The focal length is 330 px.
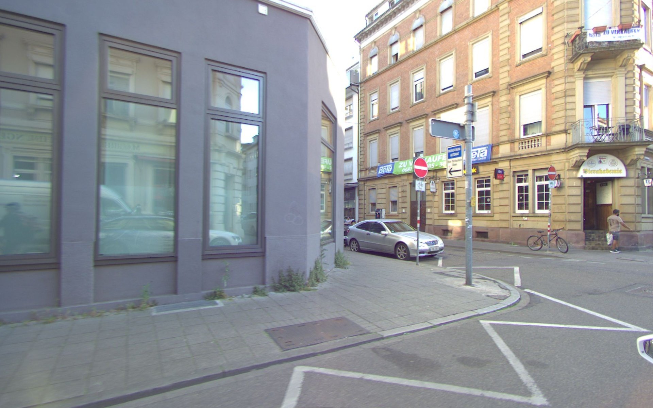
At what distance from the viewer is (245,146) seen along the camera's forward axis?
6311 millimetres

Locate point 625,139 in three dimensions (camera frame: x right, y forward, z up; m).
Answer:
(12.45, 14.03, 2.69)

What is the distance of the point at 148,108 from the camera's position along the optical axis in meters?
5.51

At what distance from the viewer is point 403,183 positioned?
24.5 meters

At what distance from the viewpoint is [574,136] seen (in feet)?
50.0

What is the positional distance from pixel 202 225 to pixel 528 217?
16.7m

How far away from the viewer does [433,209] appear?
22.2 metres

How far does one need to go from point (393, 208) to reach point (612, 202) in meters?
13.3

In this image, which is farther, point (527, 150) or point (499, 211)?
point (499, 211)

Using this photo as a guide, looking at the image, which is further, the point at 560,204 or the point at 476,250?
the point at 560,204

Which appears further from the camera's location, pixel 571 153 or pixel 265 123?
pixel 571 153

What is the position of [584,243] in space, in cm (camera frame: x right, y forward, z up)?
(1151, 1507, -161)

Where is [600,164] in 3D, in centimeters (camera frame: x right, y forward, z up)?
(1219, 1503, 180)

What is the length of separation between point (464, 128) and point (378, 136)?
66.0 ft

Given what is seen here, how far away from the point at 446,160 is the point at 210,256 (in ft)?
18.1

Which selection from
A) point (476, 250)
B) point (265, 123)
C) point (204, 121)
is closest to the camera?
point (204, 121)

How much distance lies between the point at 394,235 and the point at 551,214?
9.01 metres

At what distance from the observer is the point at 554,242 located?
1433cm

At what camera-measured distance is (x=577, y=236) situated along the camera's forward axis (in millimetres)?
15203

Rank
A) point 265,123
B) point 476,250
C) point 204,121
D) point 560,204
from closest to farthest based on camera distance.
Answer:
1. point 204,121
2. point 265,123
3. point 476,250
4. point 560,204

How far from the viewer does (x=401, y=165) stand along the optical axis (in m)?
24.5

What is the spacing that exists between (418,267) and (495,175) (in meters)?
11.1

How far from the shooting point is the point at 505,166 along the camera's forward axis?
703 inches
